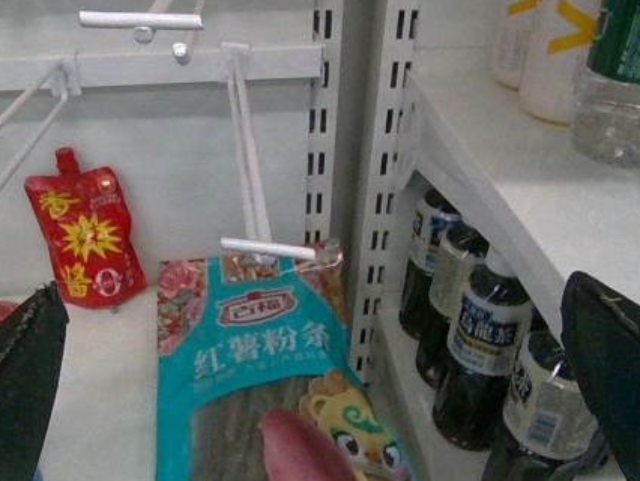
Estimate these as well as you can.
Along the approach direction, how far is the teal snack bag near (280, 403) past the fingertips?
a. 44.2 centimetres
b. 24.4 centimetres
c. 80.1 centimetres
b.

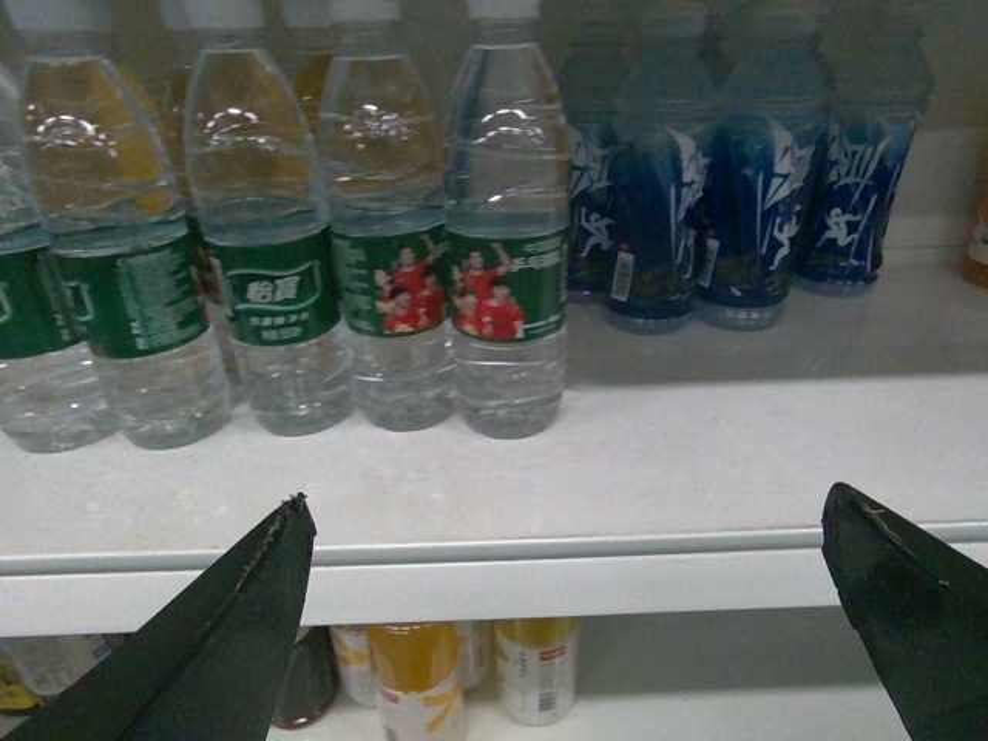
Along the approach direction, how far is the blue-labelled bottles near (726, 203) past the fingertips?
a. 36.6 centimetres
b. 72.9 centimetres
a.

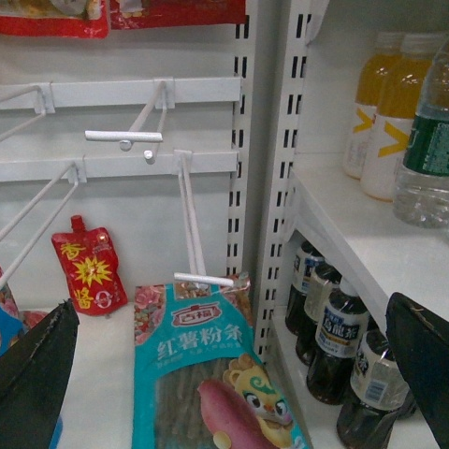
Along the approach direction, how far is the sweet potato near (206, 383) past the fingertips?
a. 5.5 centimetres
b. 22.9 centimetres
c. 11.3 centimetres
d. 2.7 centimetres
b.

